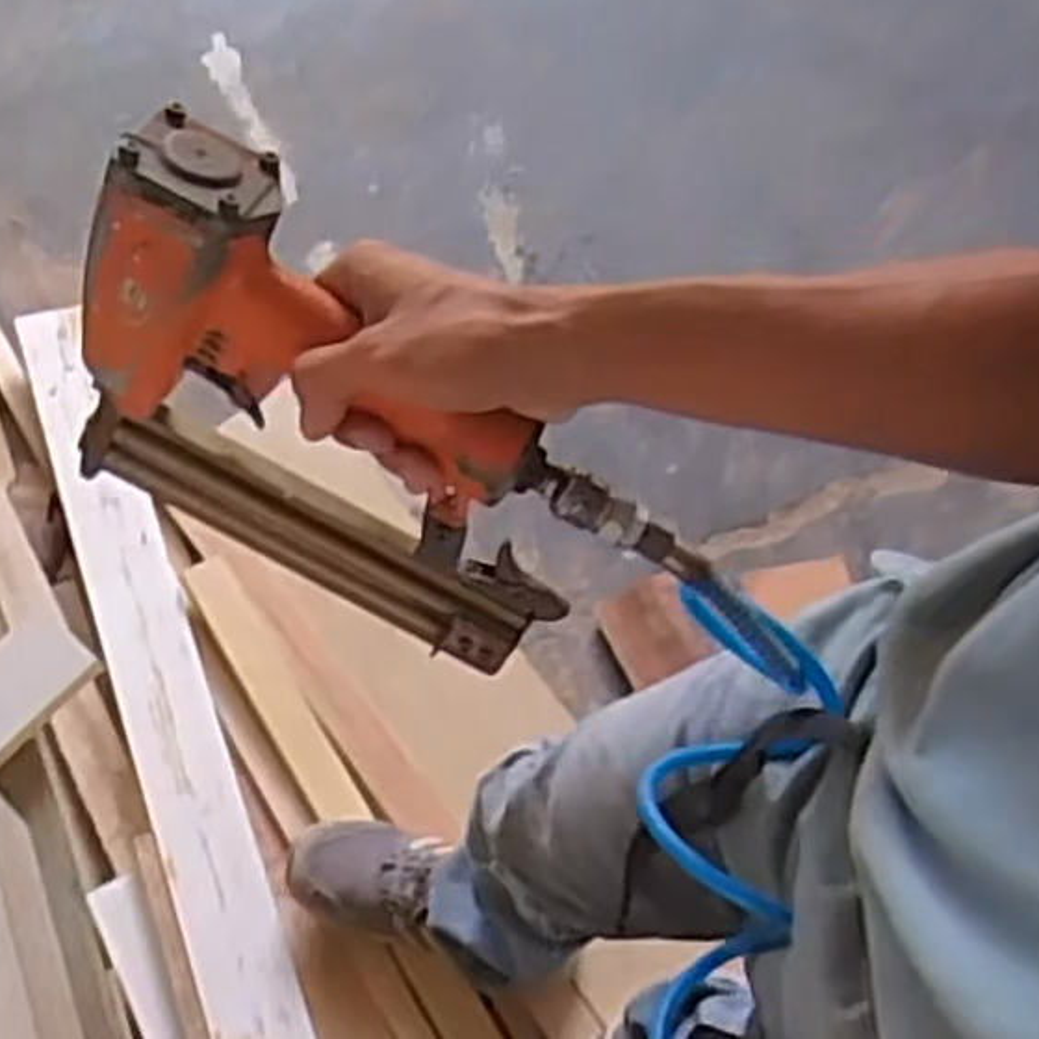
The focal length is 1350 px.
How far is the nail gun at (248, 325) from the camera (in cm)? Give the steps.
Edge pixels: (103, 173), (567, 616)
Real size: about 27.3 cm
Size in the image = sqrt((567 - 103)^2 + (616 - 173)^2) = 642 px
Distance = focal length * real size / size in the image = 1350 * 27.3 / 642 = 57.4 cm
